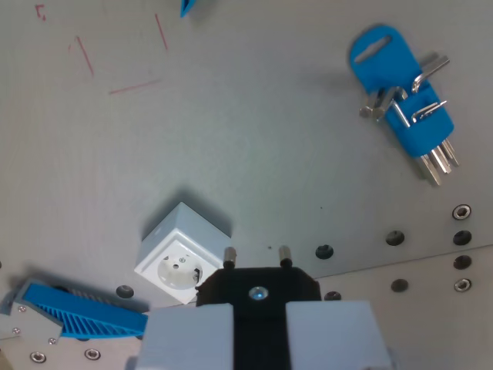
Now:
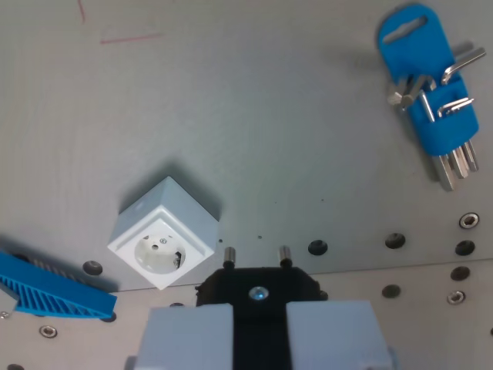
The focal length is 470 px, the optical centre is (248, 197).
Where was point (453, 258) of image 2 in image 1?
[452, 248]
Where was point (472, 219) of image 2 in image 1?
[464, 210]
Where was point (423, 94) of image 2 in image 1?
[395, 104]
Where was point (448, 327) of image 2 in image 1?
[460, 314]
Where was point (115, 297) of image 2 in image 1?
[147, 316]
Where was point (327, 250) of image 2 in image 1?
[333, 253]
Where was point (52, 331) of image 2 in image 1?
[96, 354]
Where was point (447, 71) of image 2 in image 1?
[416, 80]
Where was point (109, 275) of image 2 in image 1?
[140, 297]
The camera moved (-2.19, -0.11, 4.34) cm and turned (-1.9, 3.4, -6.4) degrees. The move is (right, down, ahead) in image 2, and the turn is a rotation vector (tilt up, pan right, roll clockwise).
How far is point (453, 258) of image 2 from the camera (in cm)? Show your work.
Same point in image 1: (452, 248)
Lens distortion: small
With the camera's turn undone = (452, 248) rotated by (1.9, -3.4, 6.4) degrees = (413, 252)
Disparity in x = 413 − 453 = -40 px
Pixels from centre = 413 − 248 = 165 px
Depth = (focal length × move right − pixels from centre × move ahead) ÷ disparity = (470 × (-2.19) − 165 × 4.34) ÷ (-40) = (-1029.3 − 716.1) ÷ (-40) = -1745.4 ÷ (-40) = 43.6 cm
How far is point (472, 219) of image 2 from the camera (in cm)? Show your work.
Same point in image 1: (464, 210)
Lens distortion: small
With the camera's turn undone = (464, 210) rotated by (1.9, -3.4, 6.4) degrees = (429, 216)
Disparity in x = 429 − 472 = -43 px
Pixels from centre = 429 − 248 = 181 px
Depth = (focal length × move right − pixels from centre × move ahead) ÷ disparity = (470 × (-2.19) − 181 × 4.34) ÷ (-43) = (-1029.3 − 785.54) ÷ (-43) = -1814.84 ÷ (-43) = 42.2 cm
